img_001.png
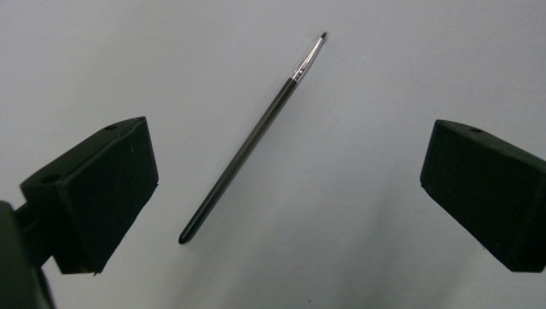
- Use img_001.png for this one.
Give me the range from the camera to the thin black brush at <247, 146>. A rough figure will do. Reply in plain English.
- It's 0.16 metres away.
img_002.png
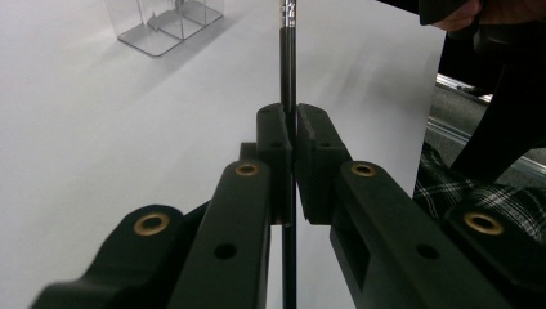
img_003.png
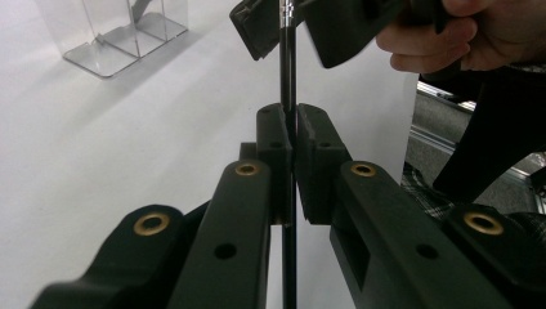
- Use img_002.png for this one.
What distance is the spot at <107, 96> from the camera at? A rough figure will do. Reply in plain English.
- Somewhere near 0.25 metres.
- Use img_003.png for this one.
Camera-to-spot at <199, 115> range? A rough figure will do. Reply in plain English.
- Close to 0.25 metres.
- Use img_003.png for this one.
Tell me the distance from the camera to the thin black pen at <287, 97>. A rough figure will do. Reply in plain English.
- About 0.11 metres.
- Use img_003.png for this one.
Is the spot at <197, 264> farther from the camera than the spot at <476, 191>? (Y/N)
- N
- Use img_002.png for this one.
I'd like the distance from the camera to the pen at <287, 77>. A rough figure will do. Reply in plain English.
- I'd estimate 0.11 metres.
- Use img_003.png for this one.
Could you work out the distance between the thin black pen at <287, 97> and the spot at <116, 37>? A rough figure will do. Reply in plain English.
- Close to 0.21 metres.
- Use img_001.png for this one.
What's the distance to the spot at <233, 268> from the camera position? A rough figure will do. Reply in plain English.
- Depth: 0.16 metres.
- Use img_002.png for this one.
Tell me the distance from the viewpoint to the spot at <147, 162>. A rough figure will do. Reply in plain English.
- The depth is 0.22 metres.
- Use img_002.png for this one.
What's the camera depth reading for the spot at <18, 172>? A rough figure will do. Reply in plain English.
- About 0.20 metres.
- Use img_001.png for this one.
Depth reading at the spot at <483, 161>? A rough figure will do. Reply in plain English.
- Maybe 0.07 metres.
